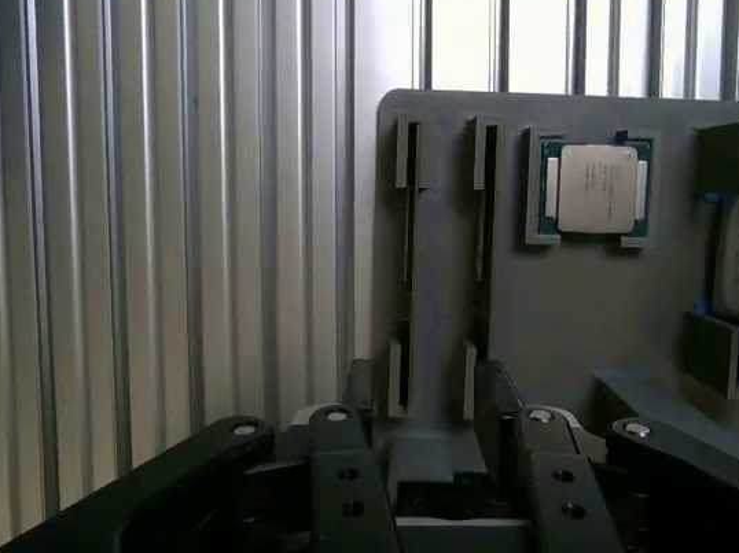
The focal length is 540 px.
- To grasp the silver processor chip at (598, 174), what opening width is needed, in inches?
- 1.5 inches.
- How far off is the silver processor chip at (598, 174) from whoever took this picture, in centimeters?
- 25.9 centimeters.
